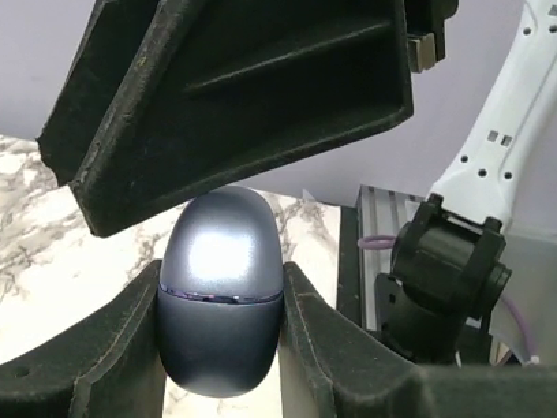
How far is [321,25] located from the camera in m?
0.125

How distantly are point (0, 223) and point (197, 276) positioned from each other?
1.736 feet

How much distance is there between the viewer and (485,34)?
65.3 centimetres

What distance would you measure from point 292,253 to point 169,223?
0.147 m

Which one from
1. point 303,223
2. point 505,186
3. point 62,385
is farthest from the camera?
point 303,223

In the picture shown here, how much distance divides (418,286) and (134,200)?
1.174ft

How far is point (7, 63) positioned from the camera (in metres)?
0.735

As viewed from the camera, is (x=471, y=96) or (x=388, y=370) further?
(x=471, y=96)

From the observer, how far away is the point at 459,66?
26.61 inches

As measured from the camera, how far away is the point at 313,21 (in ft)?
0.406

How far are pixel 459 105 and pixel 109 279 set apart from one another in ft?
1.583

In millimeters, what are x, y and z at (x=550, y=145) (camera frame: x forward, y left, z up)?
(699, -347, 81)

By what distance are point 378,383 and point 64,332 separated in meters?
0.055

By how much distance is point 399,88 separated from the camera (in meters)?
0.128

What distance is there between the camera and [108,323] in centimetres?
9.7

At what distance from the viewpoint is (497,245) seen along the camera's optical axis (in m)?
0.410

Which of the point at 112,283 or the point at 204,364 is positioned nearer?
the point at 204,364

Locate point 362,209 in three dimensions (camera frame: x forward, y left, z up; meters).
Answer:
(0.729, -0.112, -0.001)

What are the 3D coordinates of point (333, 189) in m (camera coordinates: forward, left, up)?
(0.778, -0.079, 0.028)

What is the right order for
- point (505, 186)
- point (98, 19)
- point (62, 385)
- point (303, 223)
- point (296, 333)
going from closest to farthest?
point (62, 385) < point (296, 333) < point (98, 19) < point (505, 186) < point (303, 223)

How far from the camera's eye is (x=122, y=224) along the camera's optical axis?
0.119 meters

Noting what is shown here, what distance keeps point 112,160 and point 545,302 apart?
0.614 meters

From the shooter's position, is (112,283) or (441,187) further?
(112,283)
